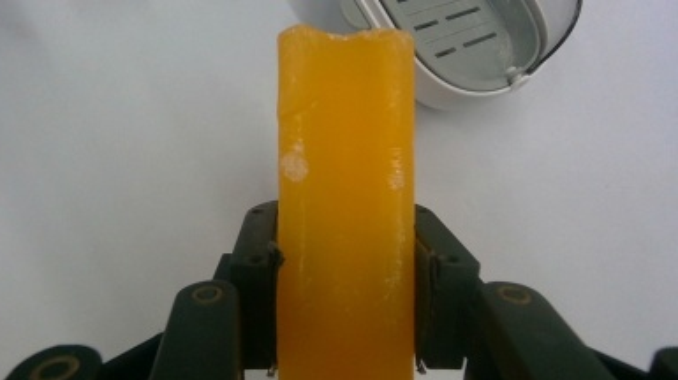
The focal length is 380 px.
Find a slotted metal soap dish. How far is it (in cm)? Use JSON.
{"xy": [486, 39], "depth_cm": 19.2}
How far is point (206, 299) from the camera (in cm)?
7.0
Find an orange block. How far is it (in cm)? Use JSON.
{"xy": [344, 301], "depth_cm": 7.8}
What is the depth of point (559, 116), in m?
0.22
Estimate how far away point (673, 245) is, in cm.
21.1
